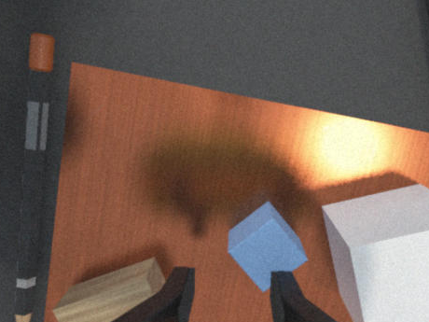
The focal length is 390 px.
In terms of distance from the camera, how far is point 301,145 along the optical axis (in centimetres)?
16.2

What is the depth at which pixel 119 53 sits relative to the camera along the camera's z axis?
15.9 centimetres

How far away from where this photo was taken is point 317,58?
0.509ft

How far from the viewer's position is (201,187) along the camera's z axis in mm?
168

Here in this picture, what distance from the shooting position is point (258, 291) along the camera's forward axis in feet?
0.581

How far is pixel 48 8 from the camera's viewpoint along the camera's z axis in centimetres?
15.7

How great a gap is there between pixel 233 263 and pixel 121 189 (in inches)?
2.31

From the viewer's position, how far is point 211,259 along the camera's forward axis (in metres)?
0.175

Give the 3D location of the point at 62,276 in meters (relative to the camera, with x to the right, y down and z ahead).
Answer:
(-0.068, 0.052, 0.180)

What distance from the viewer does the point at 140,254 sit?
0.176 m

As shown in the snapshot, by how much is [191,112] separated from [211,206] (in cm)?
4.1

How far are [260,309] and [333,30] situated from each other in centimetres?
12.4

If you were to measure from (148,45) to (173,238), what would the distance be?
8.2 centimetres

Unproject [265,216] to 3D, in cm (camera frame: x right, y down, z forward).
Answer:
(2.0, 2.2, 15.5)
